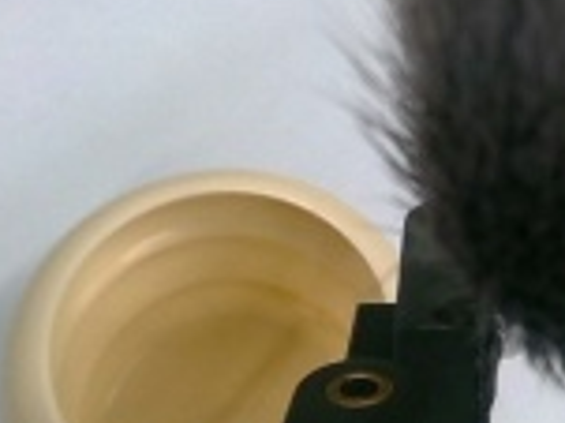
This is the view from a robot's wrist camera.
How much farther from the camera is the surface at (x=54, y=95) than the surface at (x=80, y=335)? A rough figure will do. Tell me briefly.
11 centimeters more distance.
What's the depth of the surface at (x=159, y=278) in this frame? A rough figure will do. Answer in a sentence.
That's 26 centimeters.
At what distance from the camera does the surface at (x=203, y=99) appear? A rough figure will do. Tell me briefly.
Somewhere near 35 centimeters.
